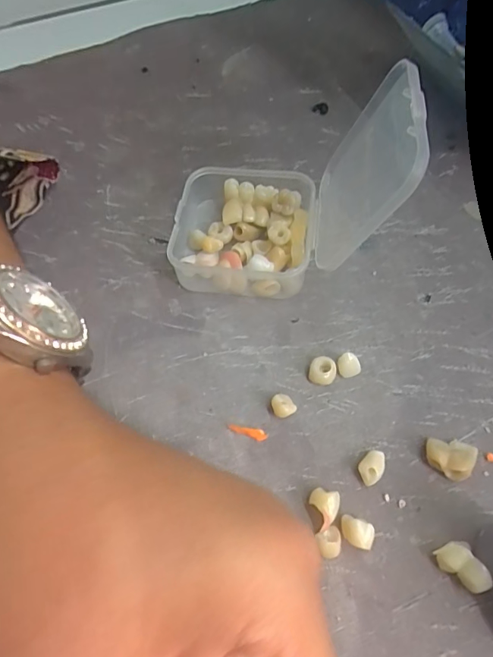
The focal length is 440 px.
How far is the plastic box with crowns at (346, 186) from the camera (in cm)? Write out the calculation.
Opposite edges: (169, 263), (427, 125)
Actual size: about 10.6 cm
Size in pixels = sqrt((427 - 169)^2 + (263 - 125)^2) = 293 px
Depth = focal length * actual size / size in pixels = 440 * 10.6 / 293 = 15.9 cm
